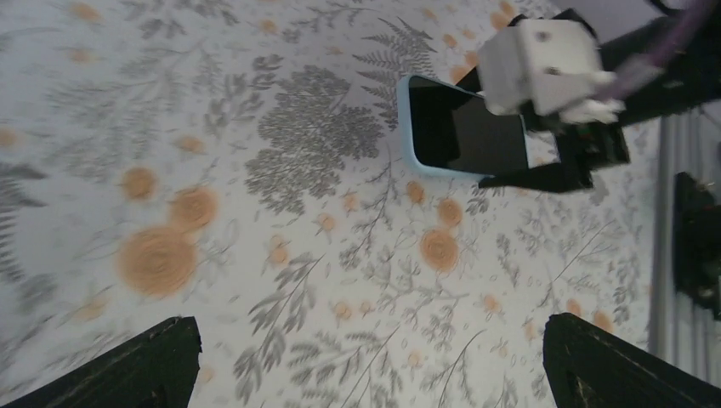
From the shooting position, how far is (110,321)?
216mm

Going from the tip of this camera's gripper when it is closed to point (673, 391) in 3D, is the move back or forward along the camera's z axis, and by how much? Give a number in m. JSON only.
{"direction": "back", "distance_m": 0.039}

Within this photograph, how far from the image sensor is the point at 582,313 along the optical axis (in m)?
0.370

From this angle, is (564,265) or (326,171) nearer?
(326,171)

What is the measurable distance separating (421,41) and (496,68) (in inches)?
9.71

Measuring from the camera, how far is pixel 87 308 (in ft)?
0.700

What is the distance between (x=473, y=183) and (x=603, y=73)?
17.9 cm

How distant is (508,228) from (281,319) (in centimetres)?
24.1

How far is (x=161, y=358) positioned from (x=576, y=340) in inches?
3.55

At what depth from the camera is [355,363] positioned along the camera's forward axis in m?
0.264

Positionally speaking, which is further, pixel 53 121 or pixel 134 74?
pixel 134 74

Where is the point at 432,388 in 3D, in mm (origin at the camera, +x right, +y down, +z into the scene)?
(54, 141, 280)

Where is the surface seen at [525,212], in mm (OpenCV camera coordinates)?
(174, 10, 390)

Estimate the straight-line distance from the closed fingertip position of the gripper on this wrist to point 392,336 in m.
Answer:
0.200

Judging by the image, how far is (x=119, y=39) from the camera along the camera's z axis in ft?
0.916

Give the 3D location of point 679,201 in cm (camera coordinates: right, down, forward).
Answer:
(44.4, -0.3, 50.9)

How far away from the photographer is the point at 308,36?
14.00 inches

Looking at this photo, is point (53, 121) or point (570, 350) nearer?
point (570, 350)

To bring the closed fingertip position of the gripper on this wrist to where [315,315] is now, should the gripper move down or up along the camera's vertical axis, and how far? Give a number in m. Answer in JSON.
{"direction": "down", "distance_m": 0.047}

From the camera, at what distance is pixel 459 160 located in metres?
0.280

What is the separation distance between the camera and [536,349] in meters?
0.331

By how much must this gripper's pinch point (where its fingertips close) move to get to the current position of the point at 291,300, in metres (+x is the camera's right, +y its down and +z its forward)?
(-0.052, 0.035, 0.166)

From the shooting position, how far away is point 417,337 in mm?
290

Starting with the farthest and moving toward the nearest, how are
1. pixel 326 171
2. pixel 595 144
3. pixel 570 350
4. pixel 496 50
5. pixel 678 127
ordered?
1. pixel 678 127
2. pixel 326 171
3. pixel 595 144
4. pixel 496 50
5. pixel 570 350

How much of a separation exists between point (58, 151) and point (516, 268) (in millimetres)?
380

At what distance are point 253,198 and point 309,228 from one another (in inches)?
1.87

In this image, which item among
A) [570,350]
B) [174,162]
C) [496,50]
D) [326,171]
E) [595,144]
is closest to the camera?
[570,350]
